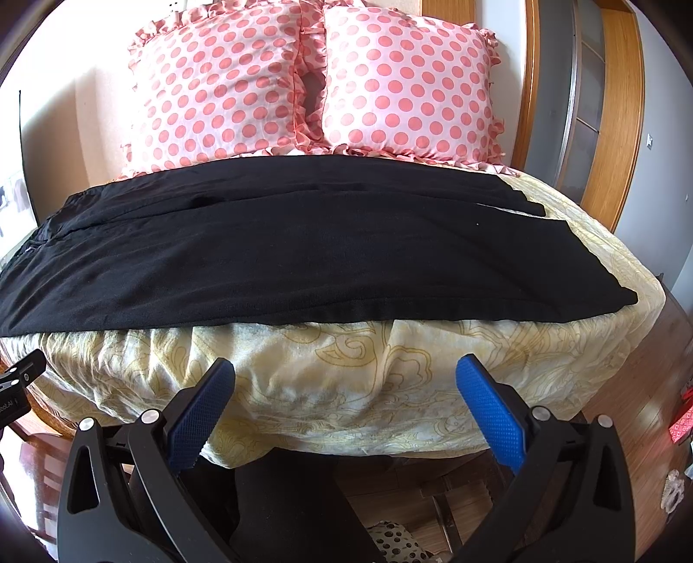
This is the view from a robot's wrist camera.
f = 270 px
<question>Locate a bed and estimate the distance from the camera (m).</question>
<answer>(346, 381), 0.120 meters</answer>
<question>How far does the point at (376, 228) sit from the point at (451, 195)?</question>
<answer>0.163 meters</answer>
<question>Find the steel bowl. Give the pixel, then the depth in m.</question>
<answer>No steel bowl in this image</answer>
